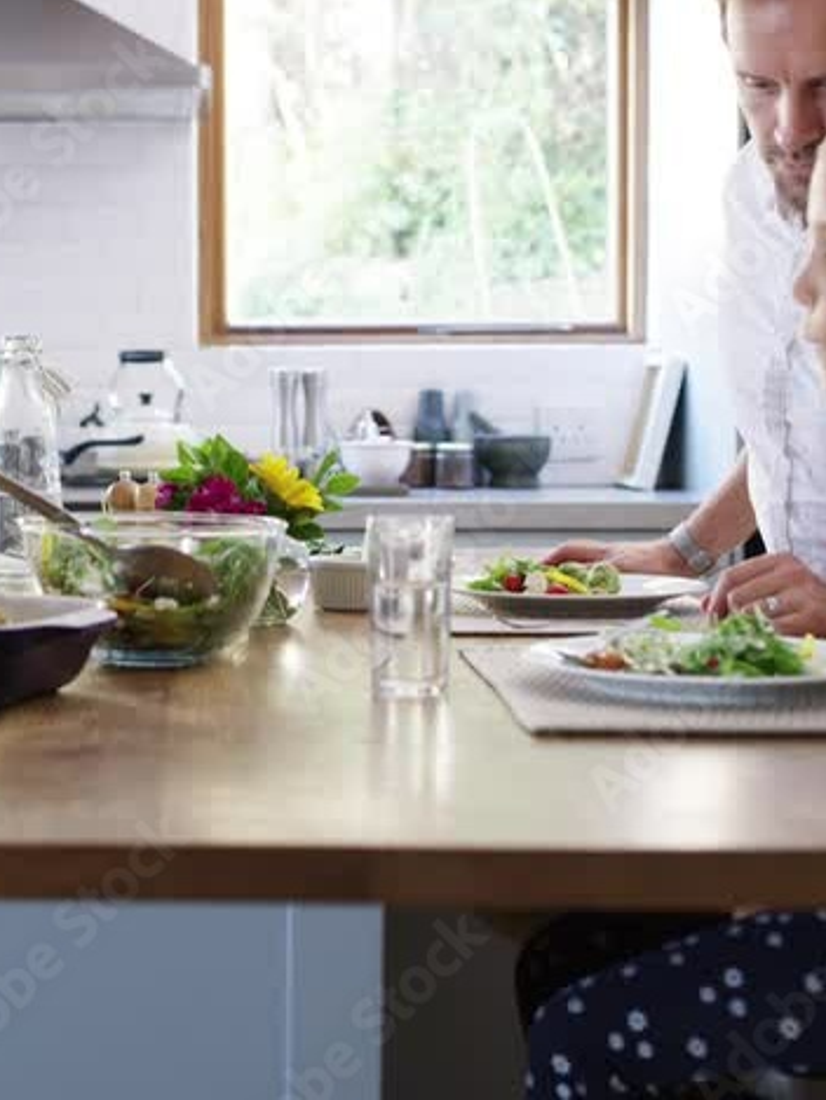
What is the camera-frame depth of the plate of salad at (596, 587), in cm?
224.6
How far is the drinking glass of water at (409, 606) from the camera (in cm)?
163.5
